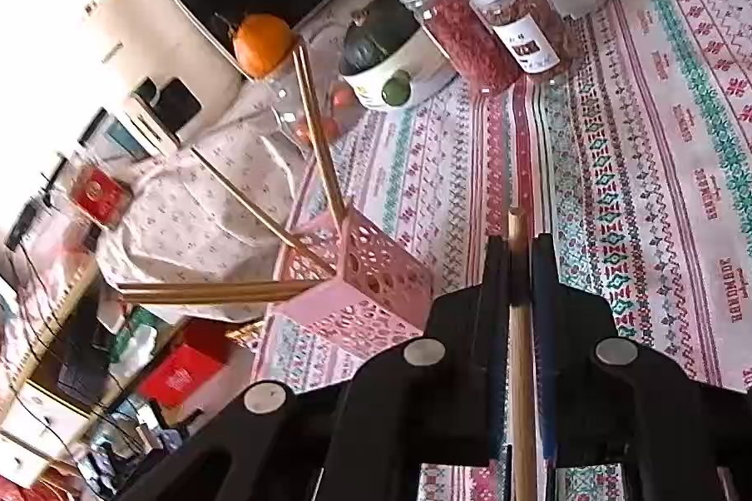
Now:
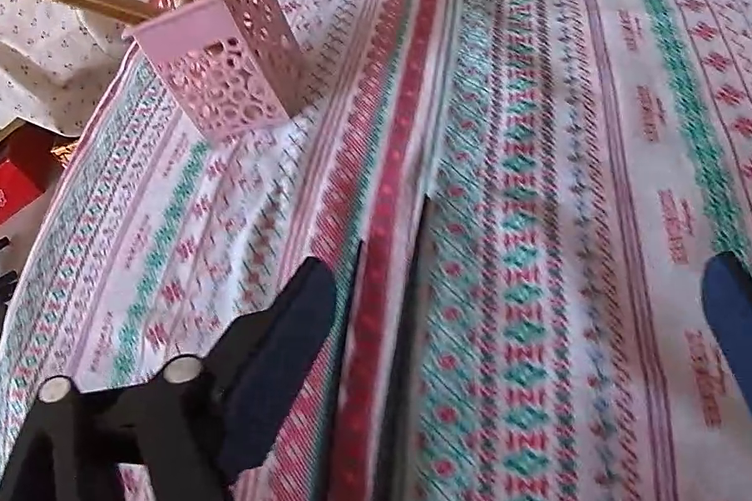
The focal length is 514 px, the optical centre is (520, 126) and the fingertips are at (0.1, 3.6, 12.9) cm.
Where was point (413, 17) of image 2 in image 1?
[515, 211]
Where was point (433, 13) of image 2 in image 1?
[532, 205]
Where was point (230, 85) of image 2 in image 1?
[374, 328]
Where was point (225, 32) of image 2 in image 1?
[355, 299]
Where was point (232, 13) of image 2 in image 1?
[355, 286]
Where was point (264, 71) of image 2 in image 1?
[398, 313]
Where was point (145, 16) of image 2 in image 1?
[285, 294]
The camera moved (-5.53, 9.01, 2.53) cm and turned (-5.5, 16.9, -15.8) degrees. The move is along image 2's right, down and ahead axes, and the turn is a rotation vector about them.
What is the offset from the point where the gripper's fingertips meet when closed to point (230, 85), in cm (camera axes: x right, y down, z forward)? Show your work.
In image 1: (374, 328)
Lens distortion: too large to triangulate
Estimated depth: about 26.9 cm
Right of the camera: about -17.2 cm
Down from the camera: about -2.5 cm
From the fingertips = (right, down, depth) - fingertips = (-17.2, -2.5, 26.9) - (0.1, 3.6, 12.9) = (-17.3, -6.1, 14.0) cm
Would the fingertips close on that exact spot? no
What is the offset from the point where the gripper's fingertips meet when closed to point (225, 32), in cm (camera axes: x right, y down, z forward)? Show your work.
In image 1: (355, 299)
Lens distortion: too large to triangulate
Estimated depth: about 24.4 cm
Right of the camera: about -16.1 cm
Down from the camera: about -5.2 cm
From the fingertips = (right, down, depth) - fingertips = (-16.1, -5.2, 24.4) - (0.1, 3.6, 12.9) = (-16.2, -8.8, 11.5) cm
Would the fingertips close on that exact spot? no
